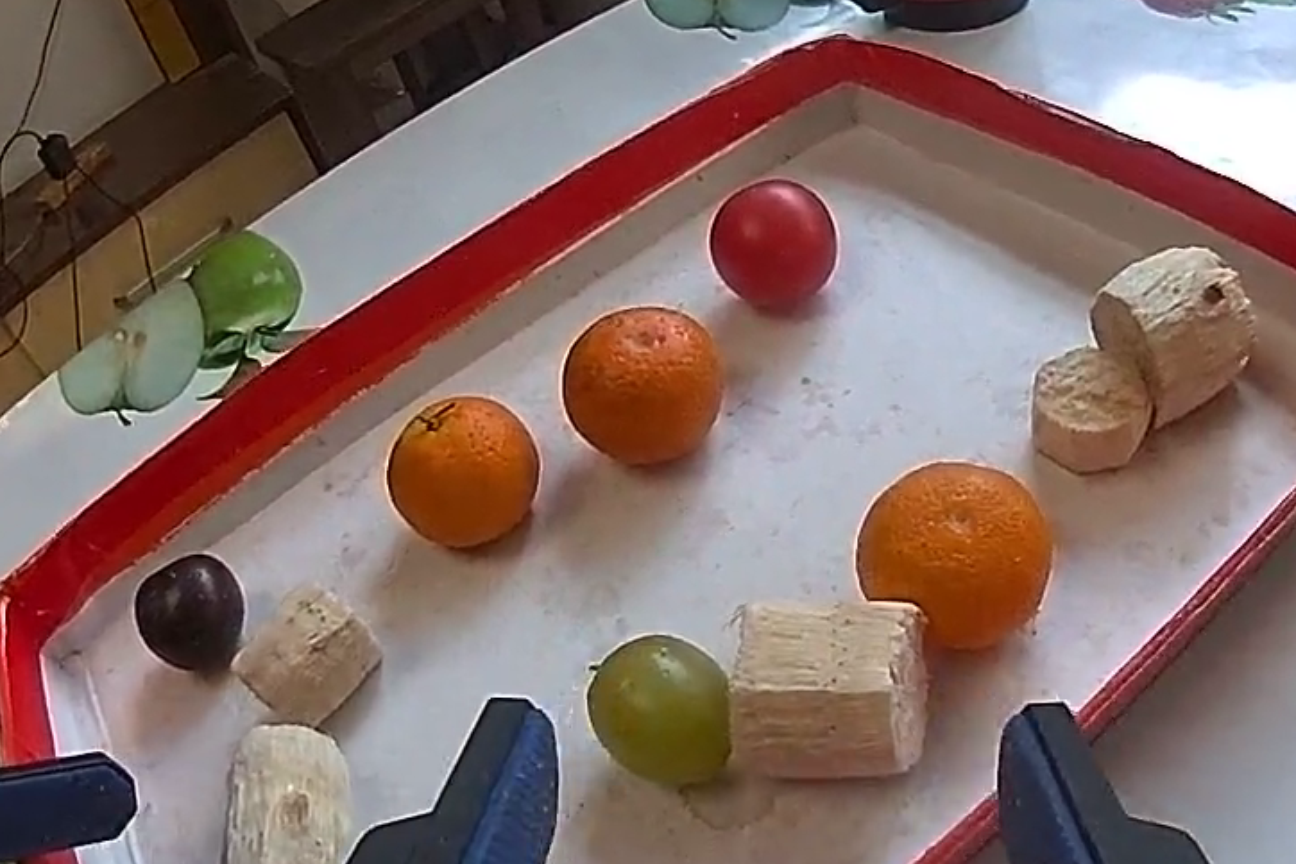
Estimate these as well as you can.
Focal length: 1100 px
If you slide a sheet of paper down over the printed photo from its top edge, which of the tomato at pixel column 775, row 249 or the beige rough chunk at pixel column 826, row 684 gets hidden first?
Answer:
the tomato
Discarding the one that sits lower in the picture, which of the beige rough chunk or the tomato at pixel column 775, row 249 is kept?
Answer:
the tomato
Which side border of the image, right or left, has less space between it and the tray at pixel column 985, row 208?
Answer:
right
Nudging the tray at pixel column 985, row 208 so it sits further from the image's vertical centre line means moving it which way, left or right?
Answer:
right
